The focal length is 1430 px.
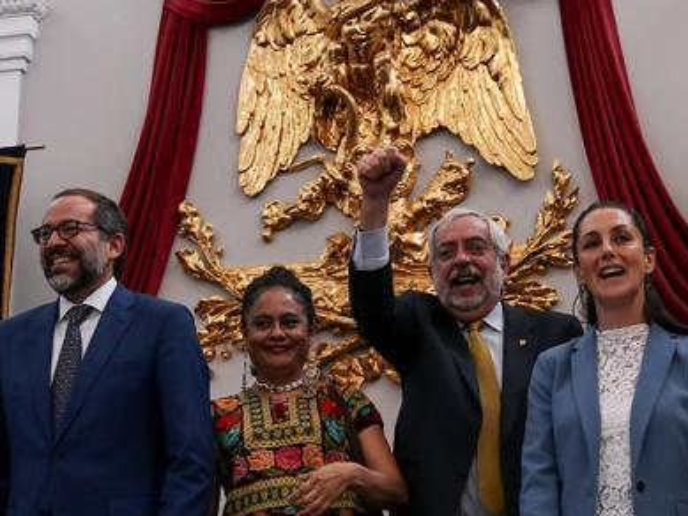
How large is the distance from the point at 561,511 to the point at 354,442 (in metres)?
0.52

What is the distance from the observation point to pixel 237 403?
287cm

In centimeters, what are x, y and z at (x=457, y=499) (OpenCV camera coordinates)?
(21, 46, 270)

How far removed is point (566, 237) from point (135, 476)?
2241mm

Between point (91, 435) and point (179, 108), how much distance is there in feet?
8.40

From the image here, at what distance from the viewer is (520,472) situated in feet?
8.68

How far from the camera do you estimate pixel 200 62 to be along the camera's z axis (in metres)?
5.09

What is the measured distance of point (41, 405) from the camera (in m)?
2.67

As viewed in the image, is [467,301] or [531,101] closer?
[467,301]

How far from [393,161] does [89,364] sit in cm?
69

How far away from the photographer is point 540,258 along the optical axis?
14.8ft

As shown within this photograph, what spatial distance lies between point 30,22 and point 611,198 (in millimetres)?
2234

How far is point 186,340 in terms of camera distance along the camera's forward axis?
2716 millimetres

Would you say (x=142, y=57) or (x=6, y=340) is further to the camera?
(x=142, y=57)

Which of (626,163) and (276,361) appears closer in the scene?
(276,361)

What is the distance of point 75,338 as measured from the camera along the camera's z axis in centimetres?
279

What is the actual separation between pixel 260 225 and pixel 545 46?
1.12 meters

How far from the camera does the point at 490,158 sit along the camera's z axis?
15.3 feet

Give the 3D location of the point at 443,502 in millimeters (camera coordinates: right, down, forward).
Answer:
(187, 462, 2699)

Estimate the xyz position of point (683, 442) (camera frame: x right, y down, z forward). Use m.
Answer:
(0.57, 0.31, 2.40)

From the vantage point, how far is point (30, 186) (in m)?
5.09
